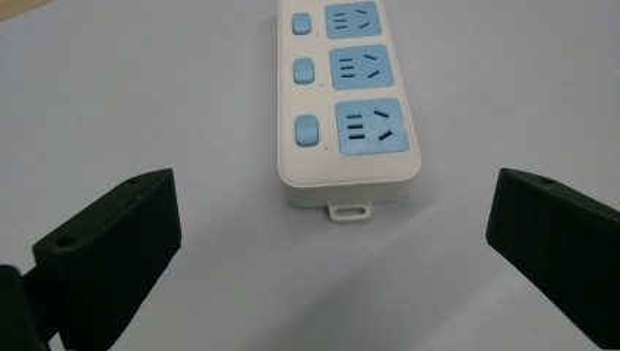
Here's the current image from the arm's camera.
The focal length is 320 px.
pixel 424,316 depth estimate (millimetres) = 147
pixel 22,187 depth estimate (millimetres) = 196
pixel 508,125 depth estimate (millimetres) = 190
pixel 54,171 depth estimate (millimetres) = 199
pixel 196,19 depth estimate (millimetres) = 257
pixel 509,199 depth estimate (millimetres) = 85
